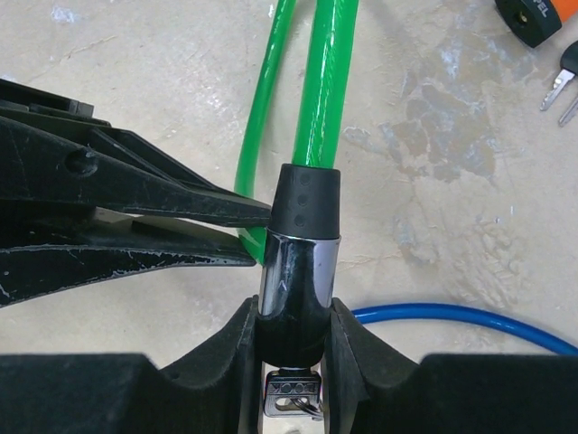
Tell me which of the spot at pixel (161, 154) and the spot at pixel (464, 229) is more distant from the lens.
the spot at pixel (464, 229)
Which has more distance from the camera: the spot at pixel (116, 95) or the spot at pixel (78, 274)?
the spot at pixel (116, 95)
Give the depth of the spot at pixel (107, 75) relative to the camera. No need to be exact.
~307mm
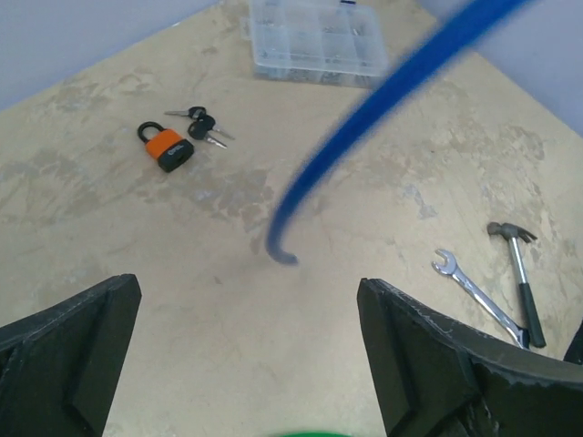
Tell me which of the spot at pixel (217, 256) and the spot at pixel (77, 310) is more distant from the lens.
the spot at pixel (217, 256)
Which has more distance from the camera: the spot at pixel (575, 332) or the spot at pixel (235, 337)?
the spot at pixel (575, 332)
Give the depth of the spot at pixel (53, 154) relative to the camera. No need to be exact.
~446mm
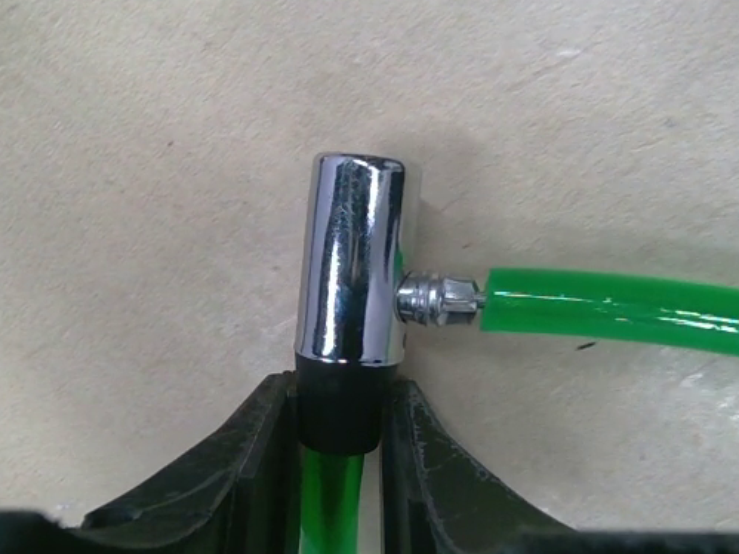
Tell me which of the spot at pixel (442, 289) and the spot at pixel (197, 99) is more distant from the lens.
the spot at pixel (197, 99)
Which has more distance from the camera: the spot at pixel (28, 128) or the spot at pixel (253, 449)?
the spot at pixel (28, 128)
Give the depth of the spot at pixel (687, 425) relative to the camera. No need to be exact.
~140mm
